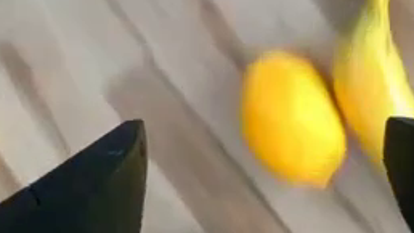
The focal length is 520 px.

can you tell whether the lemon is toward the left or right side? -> right
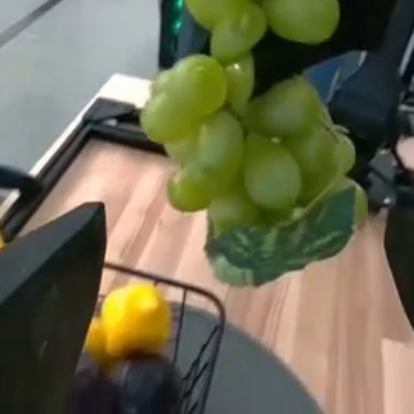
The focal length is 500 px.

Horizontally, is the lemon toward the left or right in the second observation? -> left
